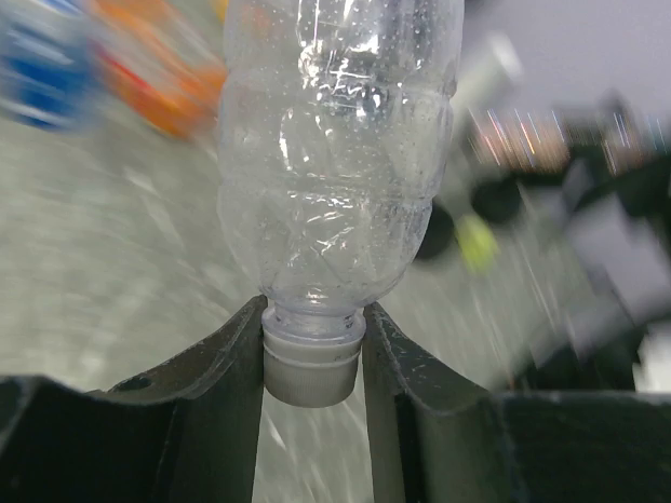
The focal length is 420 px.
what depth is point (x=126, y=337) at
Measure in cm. approximately 39.5 cm
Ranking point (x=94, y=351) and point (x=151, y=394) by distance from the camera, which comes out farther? point (x=94, y=351)
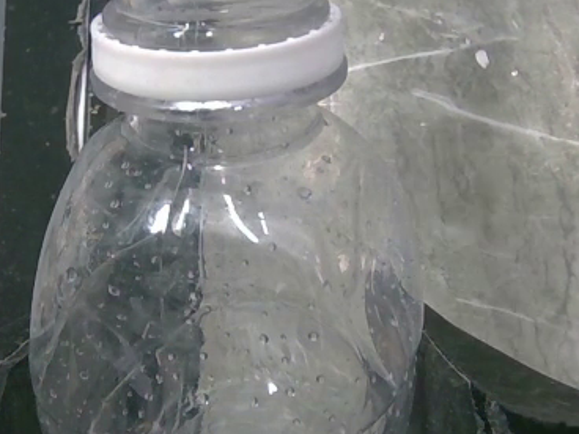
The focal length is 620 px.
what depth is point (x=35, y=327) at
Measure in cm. approximately 10.1 cm
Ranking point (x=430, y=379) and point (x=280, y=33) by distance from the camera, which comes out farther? point (x=430, y=379)
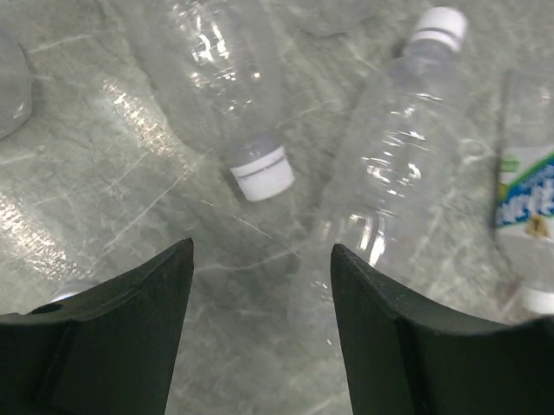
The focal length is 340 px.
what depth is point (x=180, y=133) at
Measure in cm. approximately 19.7 cm
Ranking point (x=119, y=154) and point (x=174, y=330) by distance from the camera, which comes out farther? point (x=119, y=154)
